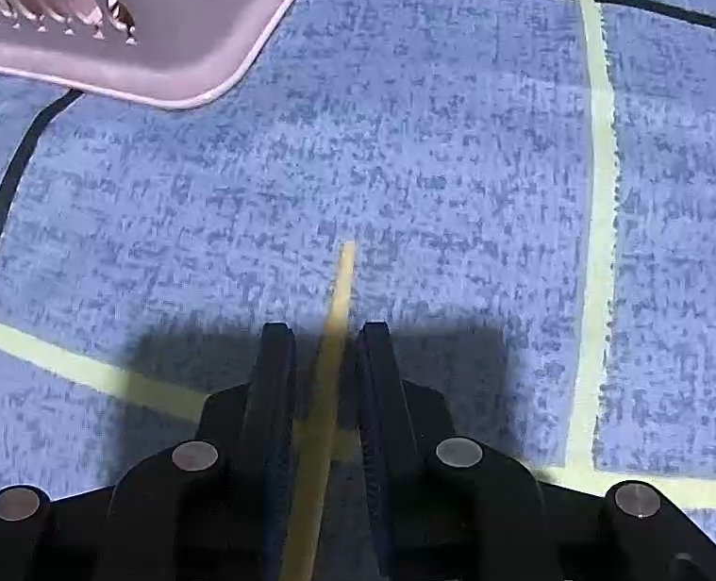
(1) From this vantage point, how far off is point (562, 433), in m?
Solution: 0.119 metres
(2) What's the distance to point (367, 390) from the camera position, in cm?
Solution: 10.1 centimetres
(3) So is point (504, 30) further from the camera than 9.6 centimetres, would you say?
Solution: yep
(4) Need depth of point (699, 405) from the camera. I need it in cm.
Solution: 11.7 centimetres
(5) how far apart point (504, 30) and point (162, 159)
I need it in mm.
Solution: 112 millimetres
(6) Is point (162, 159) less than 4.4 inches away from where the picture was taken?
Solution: nope
